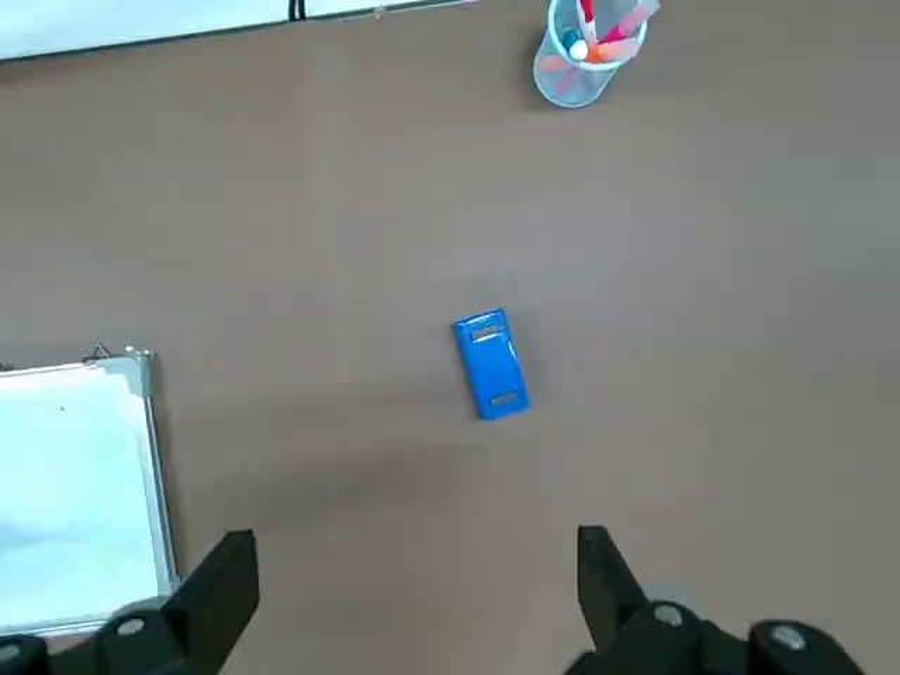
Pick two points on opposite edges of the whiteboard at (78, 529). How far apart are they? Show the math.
Actual size ≈ 28.5 cm
Edges: (60, 367), (90, 625)
Size in pixels = √((90 − 60)² + (625 − 367)²) = 260 px
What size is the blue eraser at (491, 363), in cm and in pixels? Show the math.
Actual size ≈ 10.6 cm
Edges: (478, 315), (506, 414)
Size in pixels = √((506 − 478)² + (414 − 315)²) = 103 px
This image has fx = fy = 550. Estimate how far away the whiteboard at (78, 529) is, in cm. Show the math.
Distance from the camera = focal length × actual size / size in pixels = 550 × 28.5 / 260 = 60.3 cm
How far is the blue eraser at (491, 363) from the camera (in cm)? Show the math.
Distance from the camera = focal length × actual size / size in pixels = 550 × 10.6 / 103 = 56.6 cm
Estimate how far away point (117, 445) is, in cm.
58.5
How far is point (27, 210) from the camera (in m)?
0.588
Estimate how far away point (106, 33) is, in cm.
57.5
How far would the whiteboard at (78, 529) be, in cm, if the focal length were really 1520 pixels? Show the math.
Distance from the camera = focal length × actual size / size in pixels = 1520 × 28.5 / 260 = 166.6 cm
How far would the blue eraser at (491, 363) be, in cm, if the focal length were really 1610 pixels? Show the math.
Distance from the camera = focal length × actual size / size in pixels = 1610 × 10.6 / 103 = 165.7 cm
